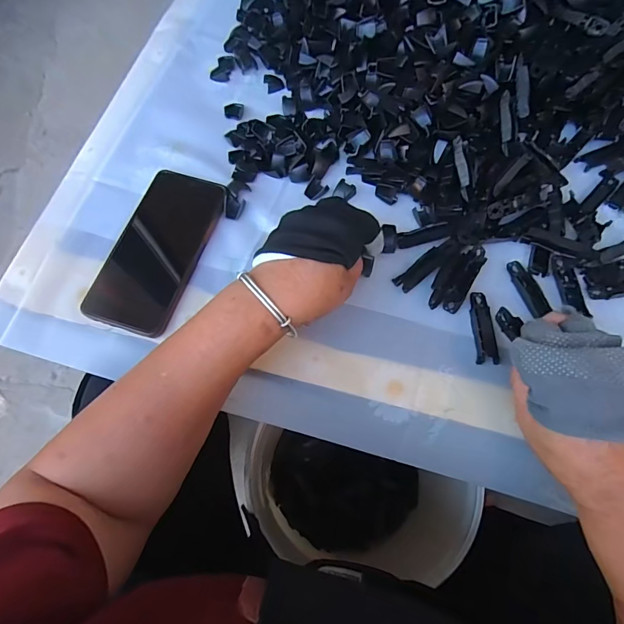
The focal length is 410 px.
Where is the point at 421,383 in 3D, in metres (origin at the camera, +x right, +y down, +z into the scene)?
(0.092, 0.061, 0.343)

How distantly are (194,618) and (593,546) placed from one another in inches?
9.92

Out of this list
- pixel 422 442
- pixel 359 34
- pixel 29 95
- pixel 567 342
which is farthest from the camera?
pixel 29 95

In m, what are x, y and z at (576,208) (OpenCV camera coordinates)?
(0.256, -0.100, 0.396)

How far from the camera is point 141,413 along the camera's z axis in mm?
279

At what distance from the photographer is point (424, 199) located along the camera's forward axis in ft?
1.346

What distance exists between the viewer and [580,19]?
411 millimetres

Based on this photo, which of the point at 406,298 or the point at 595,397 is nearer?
the point at 595,397

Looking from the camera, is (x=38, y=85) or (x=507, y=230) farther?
(x=38, y=85)

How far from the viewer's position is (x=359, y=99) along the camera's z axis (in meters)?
0.443

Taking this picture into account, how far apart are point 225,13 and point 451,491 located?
69.8cm

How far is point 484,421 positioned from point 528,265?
0.156 m

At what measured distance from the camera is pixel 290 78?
474mm

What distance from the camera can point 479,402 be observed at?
33.2 centimetres

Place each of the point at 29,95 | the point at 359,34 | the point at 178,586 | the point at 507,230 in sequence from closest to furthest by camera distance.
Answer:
the point at 178,586 → the point at 507,230 → the point at 359,34 → the point at 29,95

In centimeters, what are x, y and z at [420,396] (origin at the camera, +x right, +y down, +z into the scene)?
(9.1, 7.1, 34.0)

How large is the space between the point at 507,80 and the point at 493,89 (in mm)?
20

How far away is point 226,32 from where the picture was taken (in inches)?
19.99

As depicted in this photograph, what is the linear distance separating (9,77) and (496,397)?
136.8 cm

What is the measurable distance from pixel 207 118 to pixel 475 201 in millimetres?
299

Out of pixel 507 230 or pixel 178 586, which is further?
pixel 507 230

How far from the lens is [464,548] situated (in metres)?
0.468

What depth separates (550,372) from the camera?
0.897 feet
